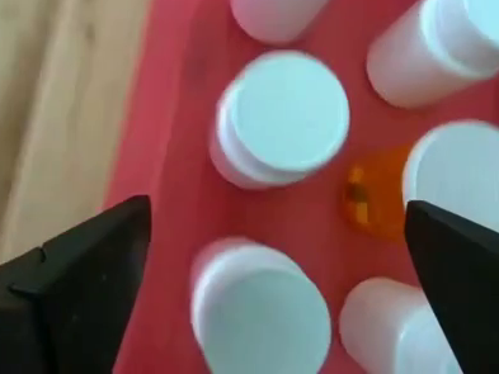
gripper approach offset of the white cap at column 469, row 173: 2.4 cm.
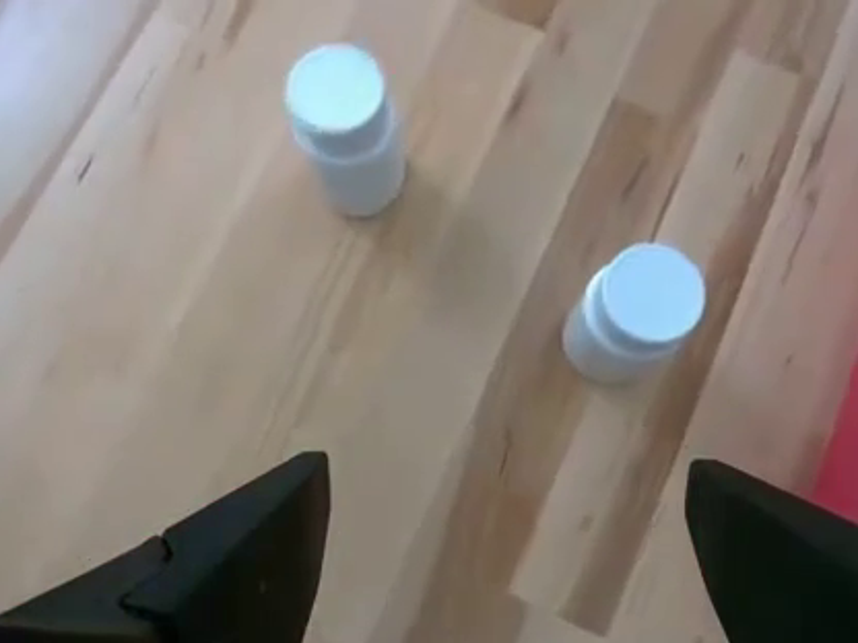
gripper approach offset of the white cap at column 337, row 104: 15.9 cm.
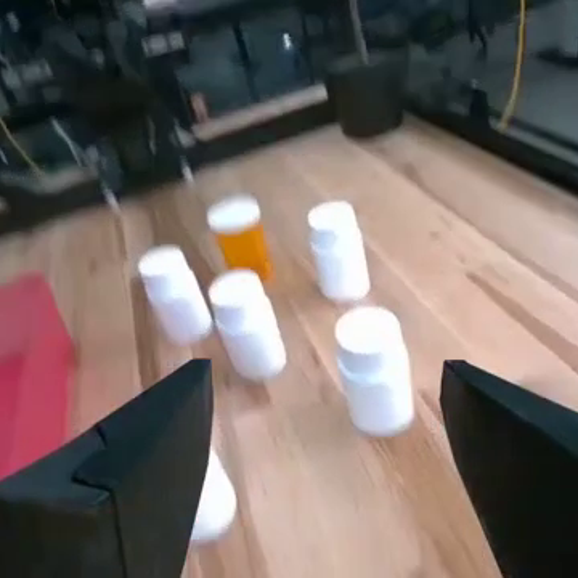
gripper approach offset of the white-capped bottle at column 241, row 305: 21.5 cm.
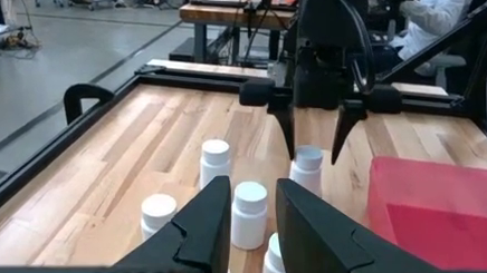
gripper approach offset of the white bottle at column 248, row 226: 24.0 cm.
